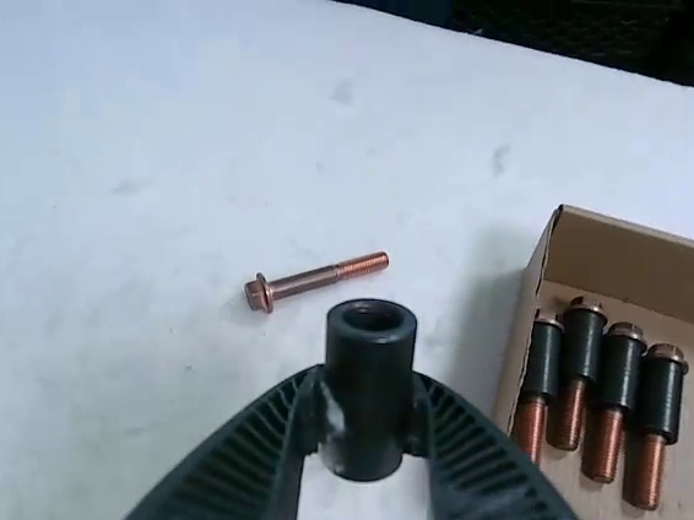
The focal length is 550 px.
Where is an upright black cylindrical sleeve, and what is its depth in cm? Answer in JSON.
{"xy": [372, 337], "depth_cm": 11.6}
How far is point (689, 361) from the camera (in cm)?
27.0
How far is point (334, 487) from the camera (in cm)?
22.9
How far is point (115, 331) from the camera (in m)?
0.261
